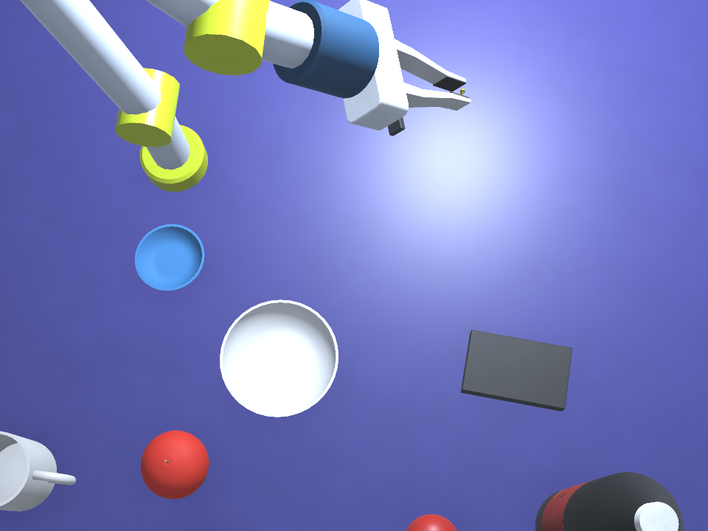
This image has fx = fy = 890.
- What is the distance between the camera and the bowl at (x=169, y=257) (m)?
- It's about 1.093 m away.
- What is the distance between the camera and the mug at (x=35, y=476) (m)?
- It's about 0.950 m away.
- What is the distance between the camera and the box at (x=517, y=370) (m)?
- It's about 1.024 m away.
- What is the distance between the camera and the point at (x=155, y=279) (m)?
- It's about 1.081 m away.
